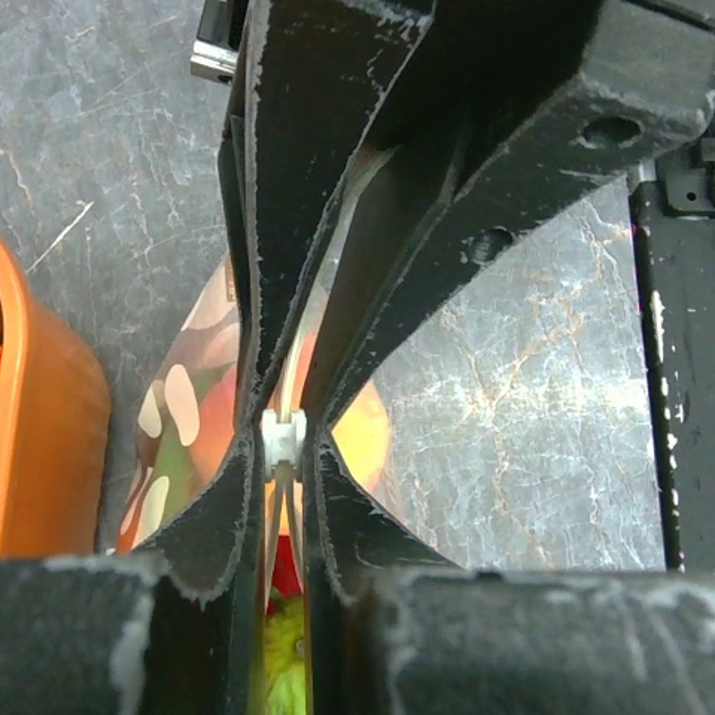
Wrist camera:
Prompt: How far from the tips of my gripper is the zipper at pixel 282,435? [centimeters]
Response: Around 1.7 centimeters.

